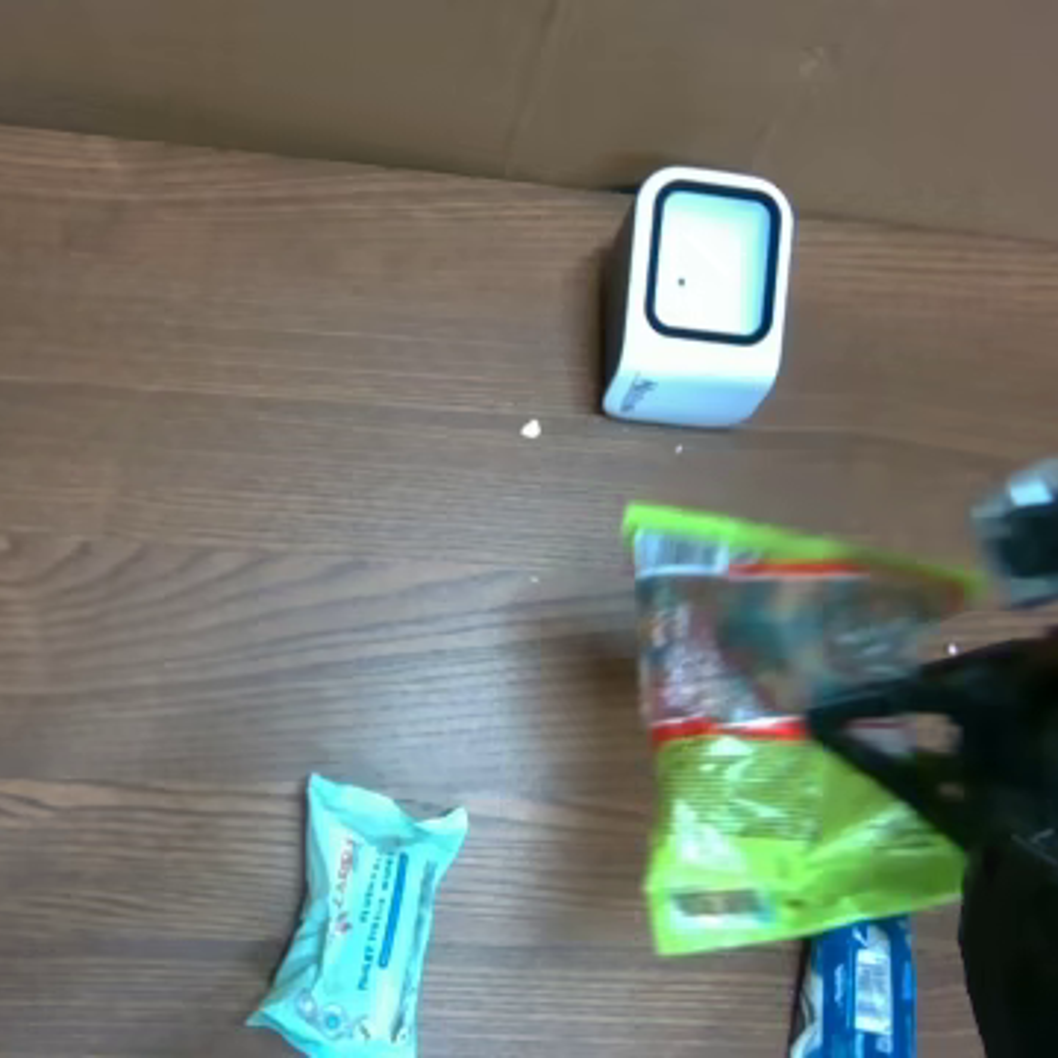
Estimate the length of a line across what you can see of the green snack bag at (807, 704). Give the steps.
Actual size ≈ 15.0 cm
Opposite edges: (798, 535), (820, 928)
Apparent size = √((820 − 798)² + (928 − 535)²) = 394 px
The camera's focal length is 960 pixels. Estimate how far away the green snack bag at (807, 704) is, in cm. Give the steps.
Depth = focal length × actual size / apparent size = 960 × 15.0 / 394 = 36.5 cm
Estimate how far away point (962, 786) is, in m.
0.322
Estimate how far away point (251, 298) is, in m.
0.555
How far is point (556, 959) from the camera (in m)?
0.472
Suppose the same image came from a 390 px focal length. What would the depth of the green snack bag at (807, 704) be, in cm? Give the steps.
Depth = focal length × actual size / apparent size = 390 × 15.0 / 394 = 14.8 cm
